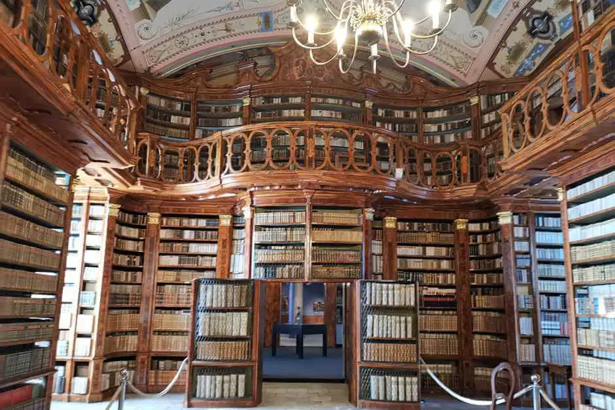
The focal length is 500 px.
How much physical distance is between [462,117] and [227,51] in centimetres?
439

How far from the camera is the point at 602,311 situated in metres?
4.82

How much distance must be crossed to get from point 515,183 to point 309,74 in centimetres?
412

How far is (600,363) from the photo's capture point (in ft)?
15.6

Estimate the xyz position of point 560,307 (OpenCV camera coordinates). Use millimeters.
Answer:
(3683, 1487, 7297)

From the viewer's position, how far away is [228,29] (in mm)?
8852

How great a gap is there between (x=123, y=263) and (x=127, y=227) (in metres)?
0.55

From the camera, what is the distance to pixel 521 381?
705 cm

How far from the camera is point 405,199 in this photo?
7.62 metres

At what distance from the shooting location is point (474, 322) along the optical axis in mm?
7777

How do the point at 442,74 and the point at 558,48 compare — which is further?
the point at 442,74

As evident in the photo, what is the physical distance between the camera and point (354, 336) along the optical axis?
6.69 metres

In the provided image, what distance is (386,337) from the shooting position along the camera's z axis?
6527 millimetres

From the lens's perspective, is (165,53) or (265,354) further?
(265,354)

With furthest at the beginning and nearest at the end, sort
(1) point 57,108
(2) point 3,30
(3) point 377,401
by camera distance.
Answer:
(3) point 377,401, (1) point 57,108, (2) point 3,30

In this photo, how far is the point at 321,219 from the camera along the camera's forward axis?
282 inches

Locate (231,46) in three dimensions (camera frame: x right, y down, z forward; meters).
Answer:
(-1.39, -2.88, 9.12)

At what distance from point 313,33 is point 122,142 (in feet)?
8.99

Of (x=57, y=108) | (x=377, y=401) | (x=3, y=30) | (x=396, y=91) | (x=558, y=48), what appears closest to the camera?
(x=3, y=30)

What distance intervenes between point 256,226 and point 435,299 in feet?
10.0

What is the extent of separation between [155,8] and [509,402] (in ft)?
24.4

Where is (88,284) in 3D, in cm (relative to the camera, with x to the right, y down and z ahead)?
(-314, 115, 719)

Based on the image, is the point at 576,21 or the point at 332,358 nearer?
the point at 576,21
